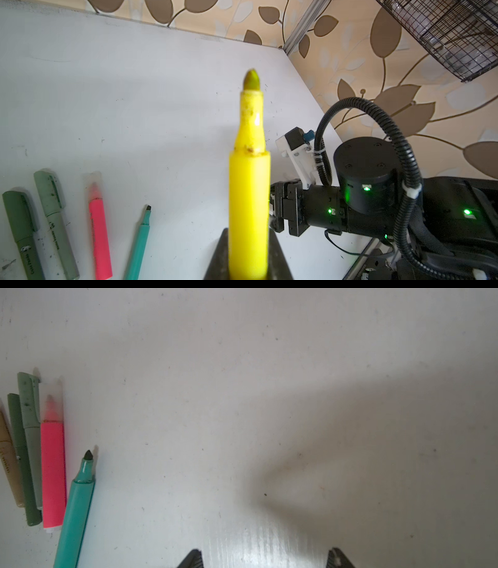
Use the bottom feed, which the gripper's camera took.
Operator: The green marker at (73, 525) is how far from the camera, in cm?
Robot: 18.2 centimeters.
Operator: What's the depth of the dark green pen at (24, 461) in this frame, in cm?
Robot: 22.3 centimeters.
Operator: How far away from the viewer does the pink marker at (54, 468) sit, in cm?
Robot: 19.6 centimeters.
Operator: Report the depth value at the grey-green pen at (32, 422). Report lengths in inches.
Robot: 8.5 inches.
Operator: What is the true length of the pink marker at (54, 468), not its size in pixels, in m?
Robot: 0.134 meters.
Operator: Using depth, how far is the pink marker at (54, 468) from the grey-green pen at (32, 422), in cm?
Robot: 6.2 centimeters.
